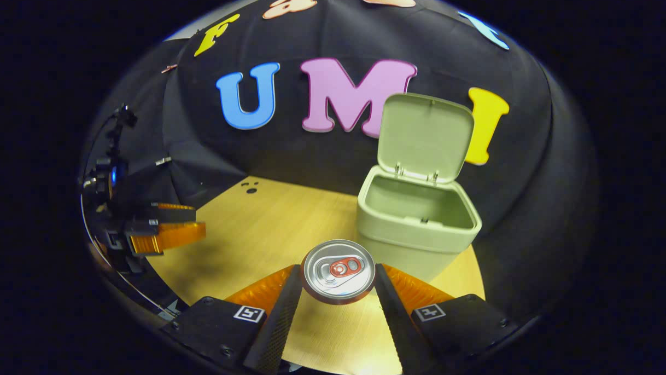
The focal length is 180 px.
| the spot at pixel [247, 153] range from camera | 75 cm |
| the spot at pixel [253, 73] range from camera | 44 cm |
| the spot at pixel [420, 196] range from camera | 38 cm |
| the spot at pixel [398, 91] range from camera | 40 cm |
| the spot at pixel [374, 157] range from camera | 58 cm |
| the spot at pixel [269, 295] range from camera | 9 cm |
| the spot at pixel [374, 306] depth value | 31 cm |
